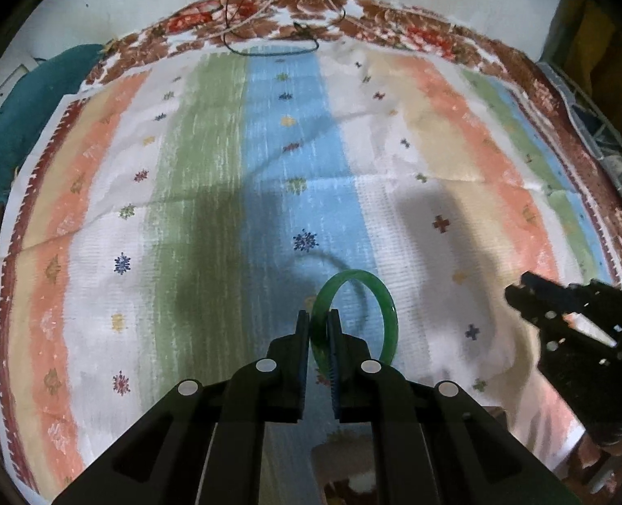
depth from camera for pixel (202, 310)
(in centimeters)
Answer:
19.2 centimeters
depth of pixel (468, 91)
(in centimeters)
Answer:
39.4 centimeters
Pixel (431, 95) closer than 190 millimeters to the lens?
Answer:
no
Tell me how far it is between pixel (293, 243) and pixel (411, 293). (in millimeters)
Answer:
115 millimeters
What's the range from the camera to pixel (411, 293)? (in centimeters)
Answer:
21.0 centimeters
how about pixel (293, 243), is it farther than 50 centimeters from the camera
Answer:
no
